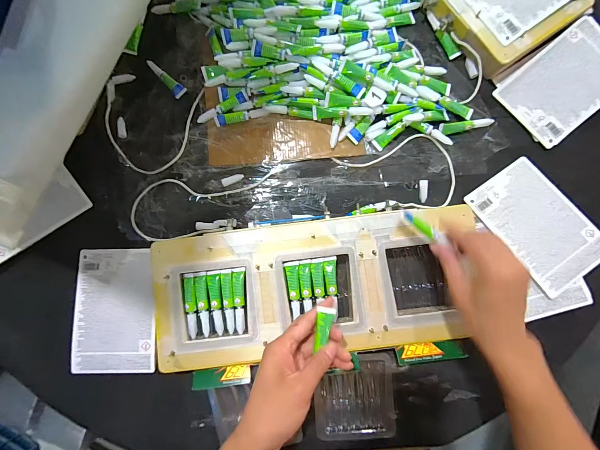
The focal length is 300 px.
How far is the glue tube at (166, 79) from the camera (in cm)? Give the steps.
Edge pixels: (147, 60), (182, 95)
True size ≈ 7.6 cm
Size in pixels = √((182 - 147)² + (95 - 60)²) = 49 px
Depth = focal length · true size / size in pixels = 300 · 7.6 / 49 = 46.5 cm
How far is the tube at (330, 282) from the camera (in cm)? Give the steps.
Edge pixels: (335, 256), (336, 301)
True size ≈ 5.9 cm
Size in pixels = √((336 - 335)² + (301 - 256)²) = 45 px
Depth = focal length · true size / size in pixels = 300 · 5.9 / 45 = 39.3 cm
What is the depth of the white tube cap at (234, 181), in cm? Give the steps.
Edge pixels: (221, 183), (243, 175)
True size ≈ 3.5 cm
Size in pixels = √((243 - 221)² + (183 - 175)²) = 23 px
Depth = focal length · true size / size in pixels = 300 · 3.5 / 23 = 45.7 cm
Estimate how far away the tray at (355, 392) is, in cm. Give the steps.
Edge pixels: (362, 355), (362, 439)
True size ≈ 11.3 cm
Size in pixels = 439 - 355 = 84 px
Depth = focal length · true size / size in pixels = 300 · 11.3 / 84 = 40.4 cm
